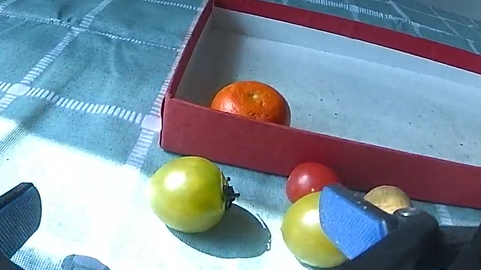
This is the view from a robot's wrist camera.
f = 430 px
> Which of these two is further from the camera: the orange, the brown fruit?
orange
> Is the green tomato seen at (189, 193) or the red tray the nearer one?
green tomato
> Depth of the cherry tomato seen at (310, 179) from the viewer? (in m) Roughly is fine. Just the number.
0.19
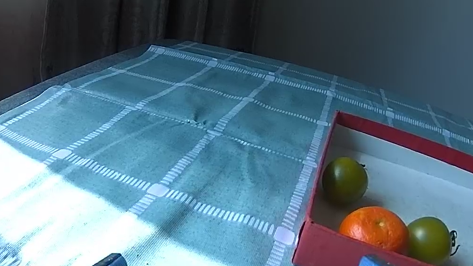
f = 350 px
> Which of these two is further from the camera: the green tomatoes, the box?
green tomatoes
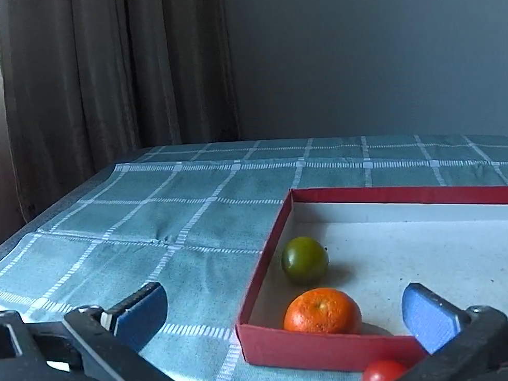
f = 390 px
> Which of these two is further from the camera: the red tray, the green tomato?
green tomato
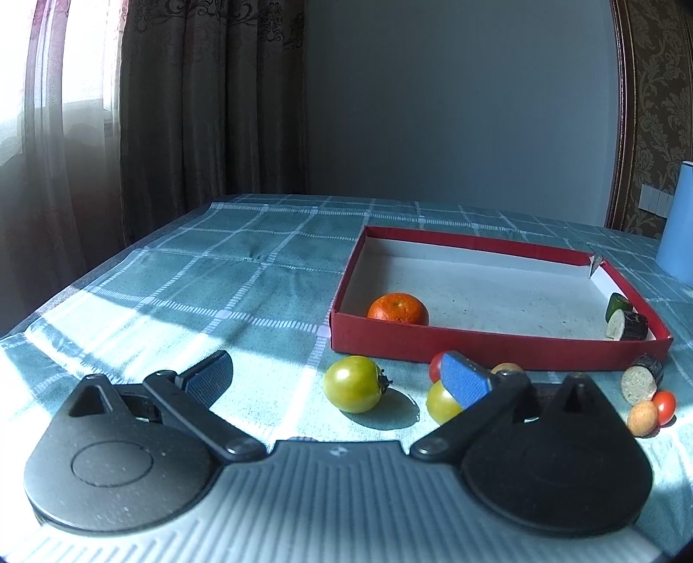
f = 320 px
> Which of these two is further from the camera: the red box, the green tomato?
red box
